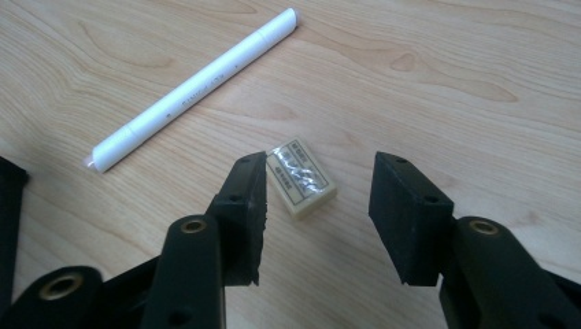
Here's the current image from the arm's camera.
So how far is the white pen @ [195, 88] from the eraser @ [302, 177]?
A: 8.3 cm
B: 15.9 cm
C: 30.6 cm
A
How far away from the viewer does the eraser @ [302, 177] sit?
A: 9.0 cm
B: 13.0 cm
C: 6.2 cm
D: 18.9 cm
B
Kindly provide the distance between pixel [202, 41] and pixel [415, 310].
A: 19.1 cm
B: 34.1 cm
A
What's the length of the vector from pixel [341, 289] to pixel [93, 67]?
A: 9.4 cm
B: 20.6 cm
B
Range to pixel [43, 218]?
A: 27.0 cm
B: 85.4 cm
C: 48.0 cm
D: 15.2 cm
D
Compute the depth of the white pen @ [195, 88] in camera coordinates.
A: 32.5 cm
B: 16.5 cm
C: 8.4 cm
B
How far away from the viewer does pixel [376, 128] sit?
A: 15.1 cm
B: 29.8 cm
A
